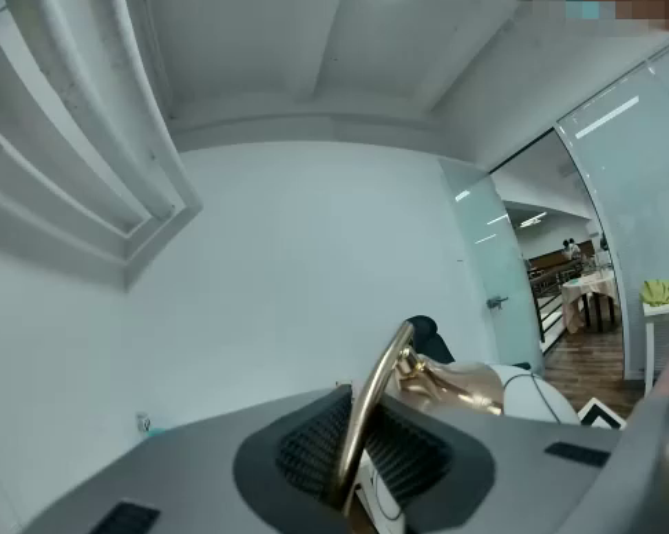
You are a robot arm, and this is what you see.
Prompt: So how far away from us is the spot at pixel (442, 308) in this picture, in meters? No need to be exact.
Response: 1.31

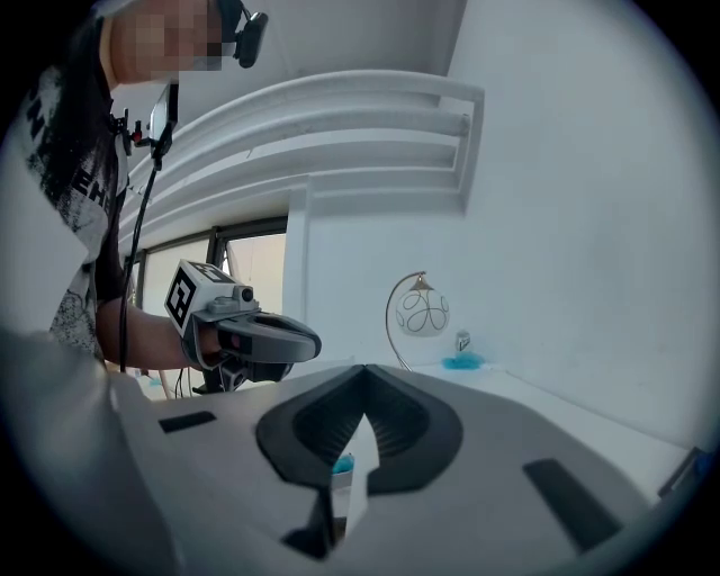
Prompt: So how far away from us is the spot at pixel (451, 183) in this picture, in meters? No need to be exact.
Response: 0.89

